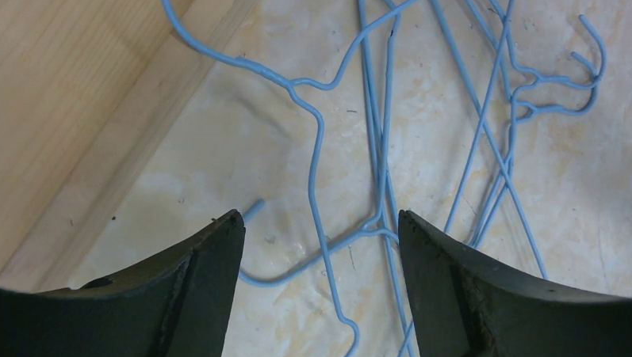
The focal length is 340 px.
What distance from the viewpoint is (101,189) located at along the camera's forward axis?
0.529 ft

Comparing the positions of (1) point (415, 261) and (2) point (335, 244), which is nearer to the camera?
(1) point (415, 261)

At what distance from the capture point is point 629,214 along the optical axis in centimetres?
31.5

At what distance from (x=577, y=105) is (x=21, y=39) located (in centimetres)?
40.7

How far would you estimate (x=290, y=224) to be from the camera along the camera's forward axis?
235mm

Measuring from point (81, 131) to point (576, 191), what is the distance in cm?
38.3

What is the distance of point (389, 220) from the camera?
254mm

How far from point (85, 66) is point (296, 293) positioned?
192mm

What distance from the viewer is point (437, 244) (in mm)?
103

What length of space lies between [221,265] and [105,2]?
0.179m

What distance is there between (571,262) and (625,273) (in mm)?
68

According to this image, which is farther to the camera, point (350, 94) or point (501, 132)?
point (501, 132)

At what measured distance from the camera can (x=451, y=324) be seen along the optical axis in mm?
88

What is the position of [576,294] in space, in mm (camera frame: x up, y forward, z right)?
(-23, 65, 51)

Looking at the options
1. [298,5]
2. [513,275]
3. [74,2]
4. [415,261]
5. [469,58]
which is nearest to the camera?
[513,275]

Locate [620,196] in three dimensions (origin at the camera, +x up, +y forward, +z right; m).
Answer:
(-0.017, 0.312, 0.284)

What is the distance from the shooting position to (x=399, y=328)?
259 millimetres

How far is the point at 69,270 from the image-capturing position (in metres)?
0.199

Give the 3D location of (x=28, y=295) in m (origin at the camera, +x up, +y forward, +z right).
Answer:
(-0.014, 0.042, -0.035)

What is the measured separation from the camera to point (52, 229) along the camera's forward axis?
0.154 m

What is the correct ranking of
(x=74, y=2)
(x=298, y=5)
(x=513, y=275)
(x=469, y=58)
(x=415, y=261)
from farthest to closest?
(x=469, y=58) → (x=298, y=5) → (x=74, y=2) → (x=415, y=261) → (x=513, y=275)

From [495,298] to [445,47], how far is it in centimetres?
23.9
